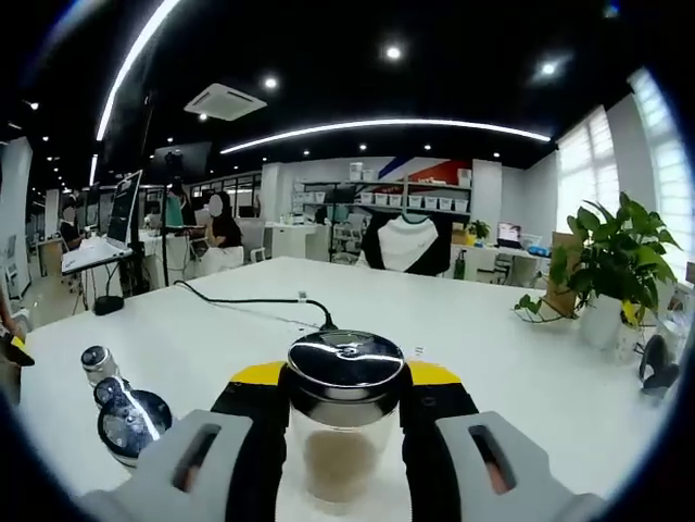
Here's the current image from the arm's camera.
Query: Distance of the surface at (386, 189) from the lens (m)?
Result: It's 4.90 metres away.
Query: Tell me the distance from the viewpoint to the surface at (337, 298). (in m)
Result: Maybe 0.60 metres.
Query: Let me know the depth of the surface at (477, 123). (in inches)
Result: 101 inches.
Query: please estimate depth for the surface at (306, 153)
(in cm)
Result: It's about 538 centimetres away.
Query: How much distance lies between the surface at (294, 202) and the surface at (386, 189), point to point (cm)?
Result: Close to 223 centimetres.
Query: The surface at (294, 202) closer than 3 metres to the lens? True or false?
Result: False.
